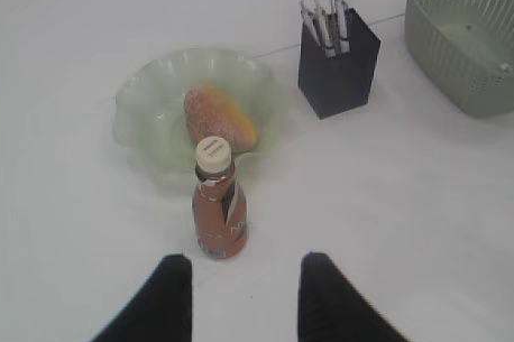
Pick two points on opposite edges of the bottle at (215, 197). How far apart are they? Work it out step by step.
Real size ≈ 5.2 cm
Edges: (193, 199), (244, 195)
Apparent size = √((244 − 193)² + (199 − 195)²) = 51 px
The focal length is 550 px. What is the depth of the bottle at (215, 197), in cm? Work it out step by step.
Distance from the camera = focal length × real size / apparent size = 550 × 5.2 / 51 = 56.1 cm
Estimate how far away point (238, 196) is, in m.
0.56
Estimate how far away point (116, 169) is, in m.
0.71
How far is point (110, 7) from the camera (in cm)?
93.0
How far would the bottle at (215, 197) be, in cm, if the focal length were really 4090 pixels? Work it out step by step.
Distance from the camera = focal length × real size / apparent size = 4090 × 5.2 / 51 = 417.0 cm
